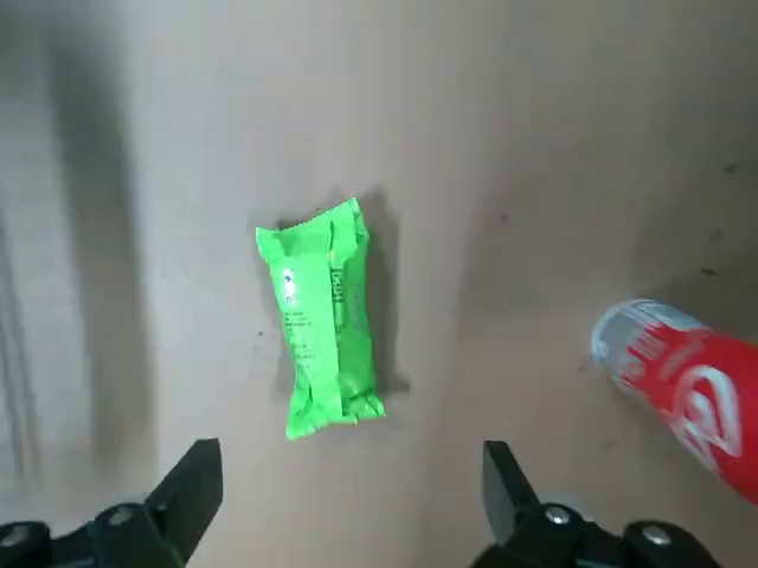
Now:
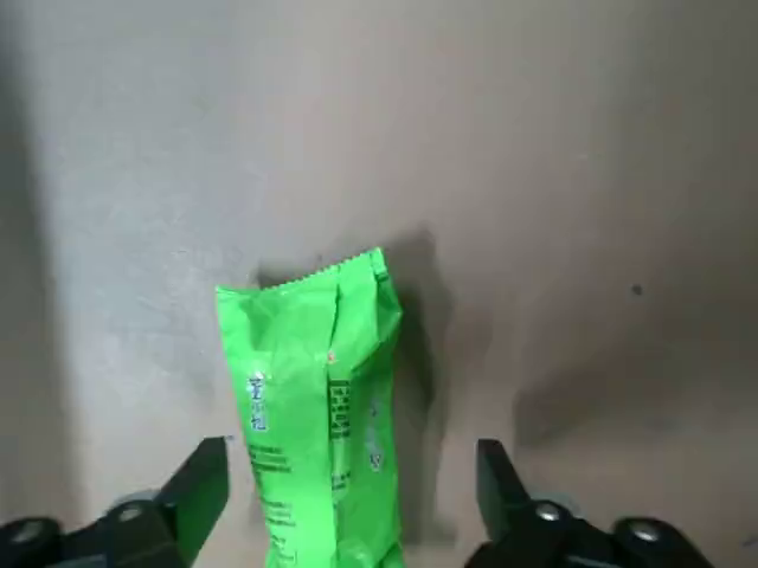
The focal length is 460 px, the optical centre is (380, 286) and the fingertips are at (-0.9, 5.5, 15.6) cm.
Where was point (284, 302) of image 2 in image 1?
[298, 234]
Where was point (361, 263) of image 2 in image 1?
[344, 207]
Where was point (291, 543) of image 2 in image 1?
[312, 368]
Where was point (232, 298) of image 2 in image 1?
[268, 233]
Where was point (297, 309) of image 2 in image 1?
[307, 237]
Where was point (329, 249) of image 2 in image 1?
[322, 203]
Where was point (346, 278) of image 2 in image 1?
[335, 216]
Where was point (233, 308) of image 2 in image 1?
[270, 237]
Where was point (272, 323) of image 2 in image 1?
[294, 245]
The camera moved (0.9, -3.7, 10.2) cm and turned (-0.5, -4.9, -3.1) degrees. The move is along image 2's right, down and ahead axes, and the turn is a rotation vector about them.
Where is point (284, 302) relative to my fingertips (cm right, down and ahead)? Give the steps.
Match in image 1: (298, 234)
Lens distortion: small
With the camera's turn undone = (298, 234) rotated by (0.5, 4.9, 3.1) degrees = (341, 227)
Shift in y = 227 − 302 = -75 px
Pixels from centre = 227 − 286 = -59 px
Depth = (focal length × move down − pixels from centre × move ahead) ÷ shift = (460 × (-3.7) − (-59) × 10.2) ÷ (-75) = (-1702 − (-601.8)) ÷ (-75) = -1100.2 ÷ (-75) = 14.7 cm
Right of the camera = (x − centre x) × depth ÷ focal length = (284 − 380) × 14.7 ÷ 460 = -3.1 cm
Down from the camera = (y − centre y) × depth ÷ focal length = (302 − 286) × 14.7 ÷ 460 = 0.5 cm
From the fingertips = (right, down, depth) − fingertips = (-3.1, 0.5, 14.7) − (-0.9, 5.5, 15.6) = (-2.2, -5.0, -0.9) cm
Would the fingertips close on that exact spot? no
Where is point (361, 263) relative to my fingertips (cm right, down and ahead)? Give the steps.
Match in image 1: (344, 207)
Lens distortion: small
With the camera's turn undone = (344, 207) rotated by (0.5, 4.9, 3.1) degrees = (388, 202)
Shift in y = 202 − 263 = -61 px
Pixels from centre = 202 − 286 = -84 px
Depth = (focal length × move down − pixels from centre × move ahead) ÷ shift = (460 × (-3.7) − (-84) × 10.2) ÷ (-61) = (-1702 − (-856.8)) ÷ (-61) = -845.2 ÷ (-61) = 13.9 cm
Right of the camera = (x − centre x) × depth ÷ focal length = (361 − 380) × 13.9 ÷ 460 = -0.6 cm
Down from the camera = (y − centre y) × depth ÷ focal length = (263 − 286) × 13.9 ÷ 460 = -0.7 cm
From the fingertips = (right, down, depth) − fingertips = (-0.6, -0.7, 13.9) − (-0.9, 5.5, 15.6) = (0.3, -6.2, -1.7) cm
Would the fingertips close on that exact spot? no
